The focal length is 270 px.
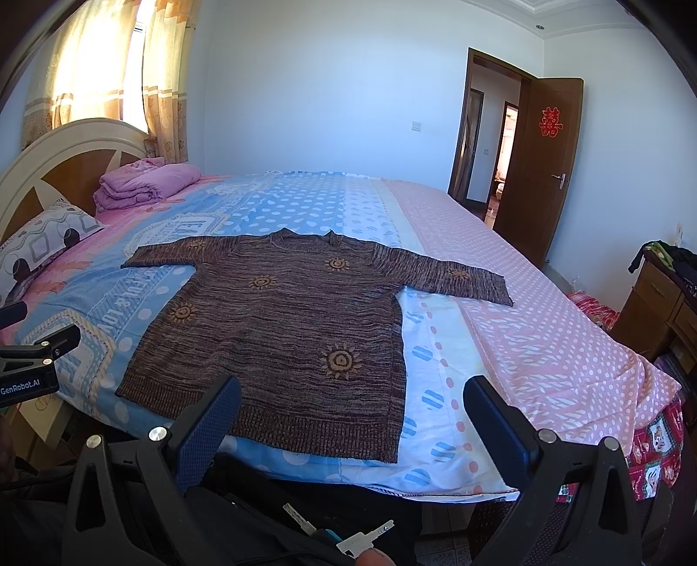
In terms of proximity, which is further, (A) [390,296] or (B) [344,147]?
(B) [344,147]

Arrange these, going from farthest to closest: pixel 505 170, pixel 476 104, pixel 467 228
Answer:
pixel 505 170 > pixel 476 104 > pixel 467 228

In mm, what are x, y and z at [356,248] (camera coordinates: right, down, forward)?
(14, -117, 611)

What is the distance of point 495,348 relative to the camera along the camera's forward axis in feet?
1.23

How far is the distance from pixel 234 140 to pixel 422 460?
2710 millimetres

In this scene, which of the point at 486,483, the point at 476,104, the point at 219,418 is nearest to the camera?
the point at 219,418

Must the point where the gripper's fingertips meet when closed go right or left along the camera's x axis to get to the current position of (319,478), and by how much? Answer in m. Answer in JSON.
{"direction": "left", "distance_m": 0.036}

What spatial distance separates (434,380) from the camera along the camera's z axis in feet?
1.10

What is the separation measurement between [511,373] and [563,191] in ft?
7.72

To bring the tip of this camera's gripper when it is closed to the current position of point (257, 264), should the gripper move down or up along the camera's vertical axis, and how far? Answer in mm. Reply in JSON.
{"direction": "up", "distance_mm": 110}

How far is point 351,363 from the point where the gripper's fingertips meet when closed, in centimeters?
21.8

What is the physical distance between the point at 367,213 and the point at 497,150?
417.0 cm

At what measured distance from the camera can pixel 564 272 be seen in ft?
5.89

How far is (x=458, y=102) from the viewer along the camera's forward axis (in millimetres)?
1881

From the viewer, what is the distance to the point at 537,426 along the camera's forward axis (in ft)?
0.80

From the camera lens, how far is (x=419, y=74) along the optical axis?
1.74 m

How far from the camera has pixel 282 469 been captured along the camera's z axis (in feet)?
0.82

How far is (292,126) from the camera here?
2.01 m

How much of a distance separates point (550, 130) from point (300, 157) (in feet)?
7.99

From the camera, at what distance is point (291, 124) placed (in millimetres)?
1998

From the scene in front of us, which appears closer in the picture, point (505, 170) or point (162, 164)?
point (162, 164)

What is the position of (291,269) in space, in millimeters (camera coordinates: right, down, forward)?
(-116, -59, 511)

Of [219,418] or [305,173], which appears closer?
[219,418]

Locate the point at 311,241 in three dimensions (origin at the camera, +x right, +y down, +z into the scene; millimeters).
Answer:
(-92, -135, 610)

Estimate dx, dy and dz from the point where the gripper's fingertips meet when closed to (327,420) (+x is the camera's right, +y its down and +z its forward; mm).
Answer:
(-27, 101, 154)

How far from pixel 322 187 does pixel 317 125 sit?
4.571 ft

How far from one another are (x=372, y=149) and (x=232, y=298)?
88.76 inches
